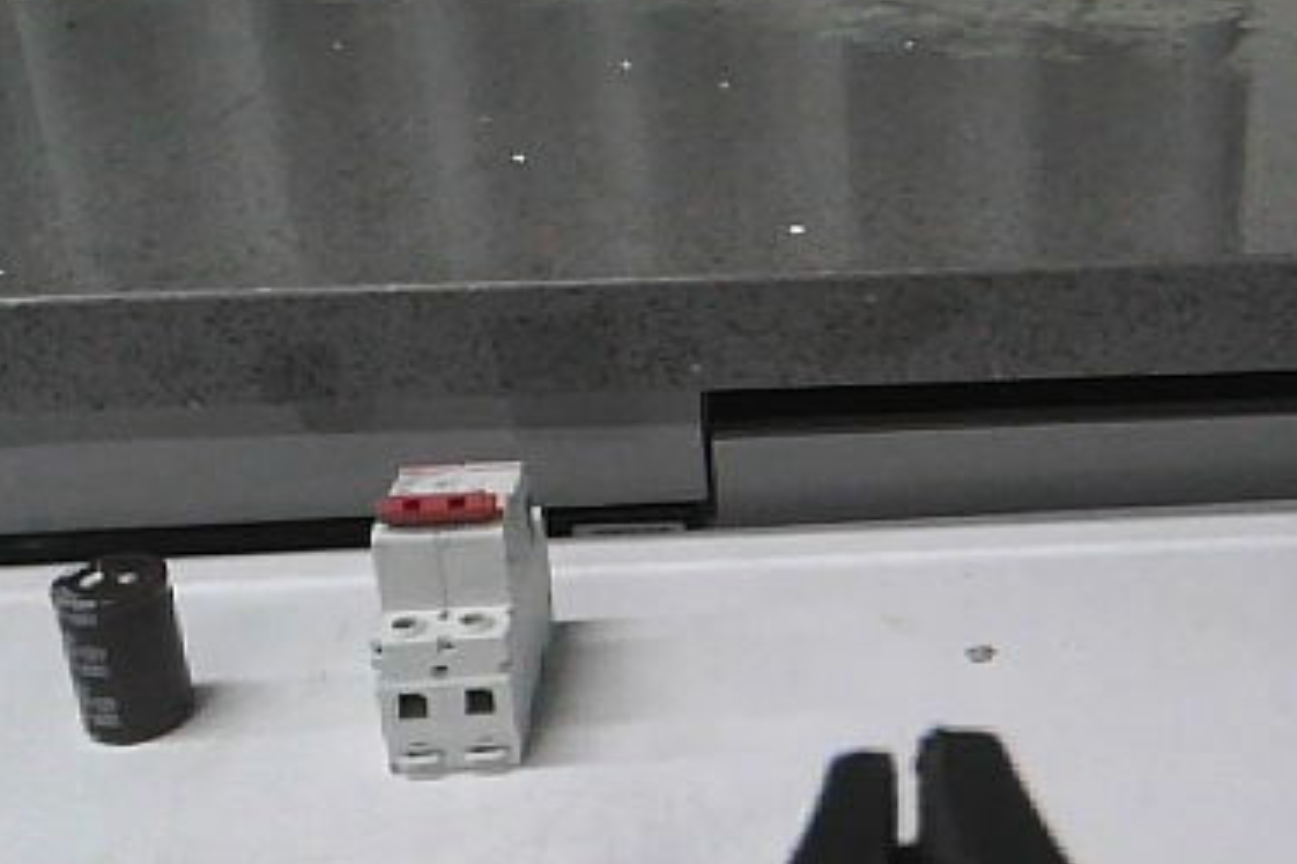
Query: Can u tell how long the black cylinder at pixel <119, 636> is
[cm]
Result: 5.1 centimeters.
